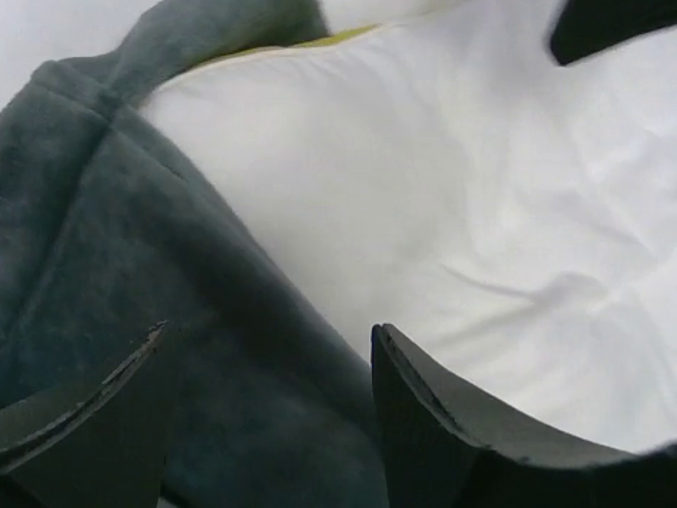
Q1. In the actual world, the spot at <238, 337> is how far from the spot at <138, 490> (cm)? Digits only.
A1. 11.7

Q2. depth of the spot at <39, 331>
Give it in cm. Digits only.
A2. 20.7

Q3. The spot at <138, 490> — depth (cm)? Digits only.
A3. 10.7

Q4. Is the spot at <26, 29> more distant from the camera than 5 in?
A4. Yes

